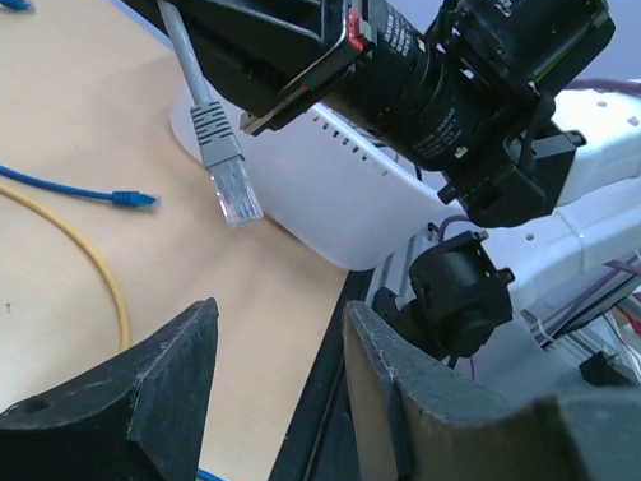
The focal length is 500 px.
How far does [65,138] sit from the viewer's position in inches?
17.62

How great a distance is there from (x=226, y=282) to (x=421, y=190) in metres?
0.200

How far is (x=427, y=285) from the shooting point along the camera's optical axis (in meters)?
0.437

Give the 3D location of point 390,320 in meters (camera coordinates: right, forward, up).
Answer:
(0.070, 0.502, -0.081)

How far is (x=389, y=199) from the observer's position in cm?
48.7

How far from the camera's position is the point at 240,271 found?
47.1 centimetres

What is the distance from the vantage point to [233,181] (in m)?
0.165

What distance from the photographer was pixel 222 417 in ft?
1.149

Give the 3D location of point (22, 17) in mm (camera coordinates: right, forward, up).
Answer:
(-329, 538, 246)

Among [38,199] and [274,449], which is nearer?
[274,449]

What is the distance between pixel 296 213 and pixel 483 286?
213 mm

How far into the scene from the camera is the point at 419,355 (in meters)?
0.100

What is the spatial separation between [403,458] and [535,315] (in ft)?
2.492

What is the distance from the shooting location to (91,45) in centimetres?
58.5

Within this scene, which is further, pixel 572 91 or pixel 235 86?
pixel 572 91

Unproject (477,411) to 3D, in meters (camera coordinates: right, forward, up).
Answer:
(0.021, 0.068, -0.023)

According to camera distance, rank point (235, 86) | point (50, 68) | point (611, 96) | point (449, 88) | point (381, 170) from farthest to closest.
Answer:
point (50, 68), point (381, 170), point (611, 96), point (449, 88), point (235, 86)

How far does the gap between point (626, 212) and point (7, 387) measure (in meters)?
0.453

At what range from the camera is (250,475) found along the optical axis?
33.2 centimetres

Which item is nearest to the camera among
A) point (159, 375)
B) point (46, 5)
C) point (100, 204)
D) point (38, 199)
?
point (159, 375)

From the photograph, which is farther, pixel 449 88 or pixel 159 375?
pixel 449 88

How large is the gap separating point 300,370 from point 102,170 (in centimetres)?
25.4

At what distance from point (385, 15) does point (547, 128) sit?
14.4 centimetres
